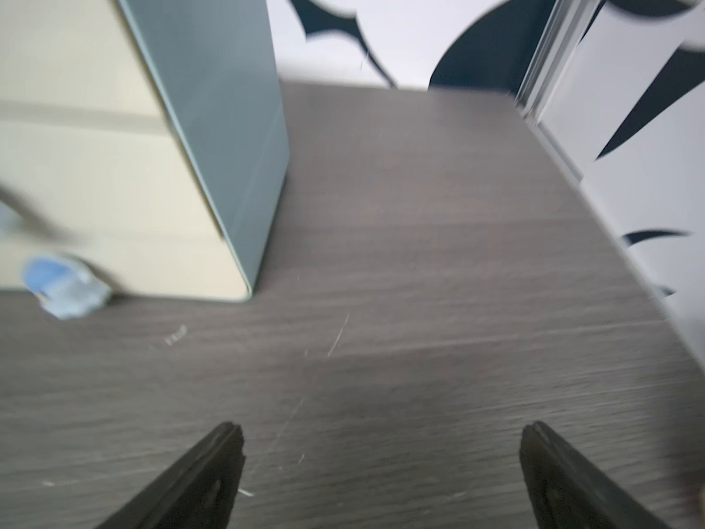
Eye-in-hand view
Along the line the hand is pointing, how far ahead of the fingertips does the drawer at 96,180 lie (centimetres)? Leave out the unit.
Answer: 5.7
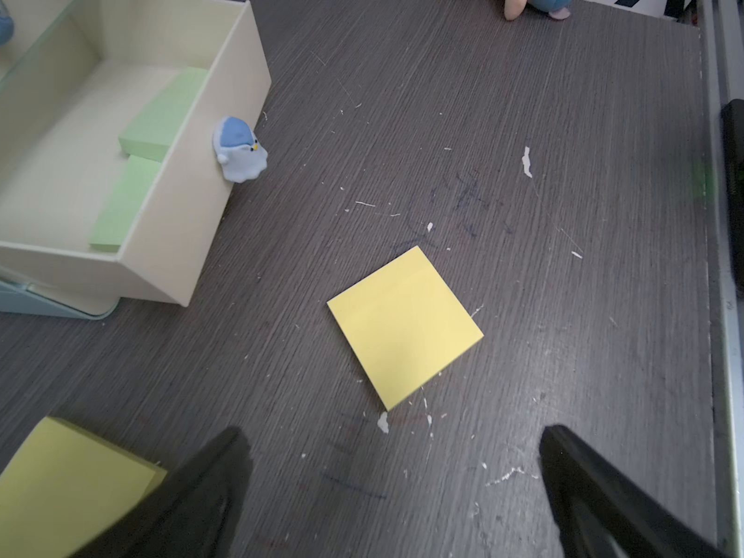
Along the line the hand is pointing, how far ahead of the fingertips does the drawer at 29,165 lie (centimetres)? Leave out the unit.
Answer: 14.8
